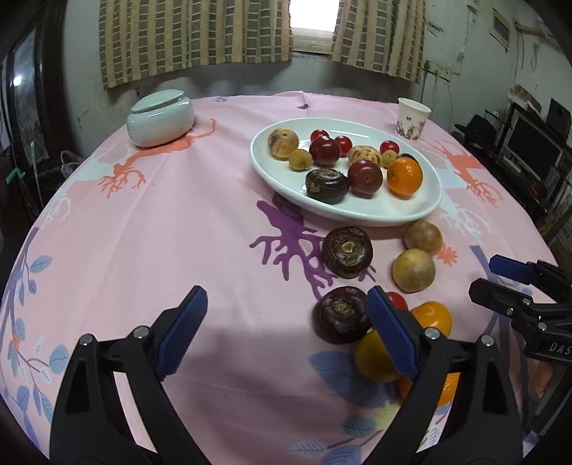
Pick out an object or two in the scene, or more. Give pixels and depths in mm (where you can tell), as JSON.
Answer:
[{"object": "paper cup", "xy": [412, 118], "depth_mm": 339}, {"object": "pale lidded jar", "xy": [160, 119], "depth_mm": 299}, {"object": "white oval plate", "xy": [408, 211]}]

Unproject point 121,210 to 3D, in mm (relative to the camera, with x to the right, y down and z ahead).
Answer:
(-197, -19, 209)

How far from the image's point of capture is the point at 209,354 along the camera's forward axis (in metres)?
0.12

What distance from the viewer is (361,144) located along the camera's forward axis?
33.1cm

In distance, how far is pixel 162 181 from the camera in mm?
251

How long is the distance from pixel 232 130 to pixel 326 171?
21.6 cm

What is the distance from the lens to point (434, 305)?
12.4 cm

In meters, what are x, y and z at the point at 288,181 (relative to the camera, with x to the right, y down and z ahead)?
(0.003, -0.052, 0.248)

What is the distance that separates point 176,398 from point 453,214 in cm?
35.6

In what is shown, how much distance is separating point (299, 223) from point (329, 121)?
233 mm

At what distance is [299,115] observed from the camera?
41.3 cm

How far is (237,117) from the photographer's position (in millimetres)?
392

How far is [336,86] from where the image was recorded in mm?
886

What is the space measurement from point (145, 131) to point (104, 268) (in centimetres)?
26.0

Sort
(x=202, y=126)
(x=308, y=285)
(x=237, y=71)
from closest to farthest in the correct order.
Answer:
(x=308, y=285)
(x=202, y=126)
(x=237, y=71)

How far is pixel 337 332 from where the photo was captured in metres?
0.13

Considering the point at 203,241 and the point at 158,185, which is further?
the point at 158,185

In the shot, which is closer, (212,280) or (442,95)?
(212,280)
